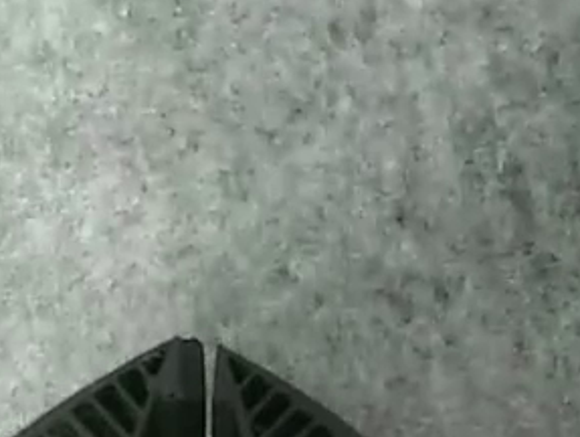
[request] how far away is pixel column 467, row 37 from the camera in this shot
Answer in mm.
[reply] 146
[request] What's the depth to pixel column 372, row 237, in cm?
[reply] 14.1
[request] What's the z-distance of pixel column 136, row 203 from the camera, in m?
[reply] 0.144
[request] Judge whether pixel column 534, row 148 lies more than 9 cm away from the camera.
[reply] yes
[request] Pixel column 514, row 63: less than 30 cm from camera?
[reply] yes
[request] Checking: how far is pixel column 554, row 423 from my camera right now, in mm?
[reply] 136
